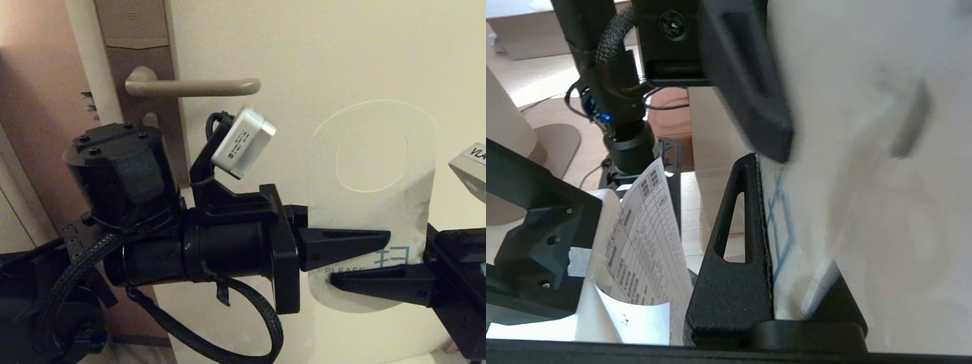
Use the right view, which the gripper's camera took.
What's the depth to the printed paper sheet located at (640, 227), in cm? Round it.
27 cm.
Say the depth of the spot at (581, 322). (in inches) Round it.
7 in.
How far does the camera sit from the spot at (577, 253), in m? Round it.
0.20 m.
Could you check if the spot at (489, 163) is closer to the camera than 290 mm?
Yes.
